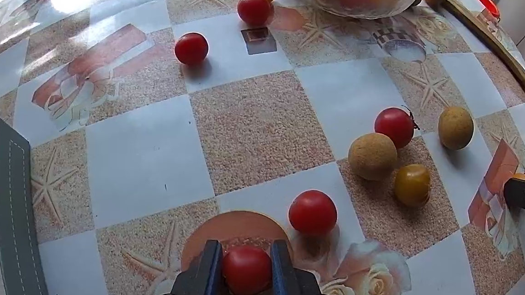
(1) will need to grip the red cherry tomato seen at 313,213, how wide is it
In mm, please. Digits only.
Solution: 22
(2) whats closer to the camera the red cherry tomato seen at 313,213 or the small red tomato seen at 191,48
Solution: red cherry tomato
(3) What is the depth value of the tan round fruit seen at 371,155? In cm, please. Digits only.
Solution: 12.7
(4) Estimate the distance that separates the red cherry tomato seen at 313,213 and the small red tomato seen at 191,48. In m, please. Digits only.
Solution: 0.114
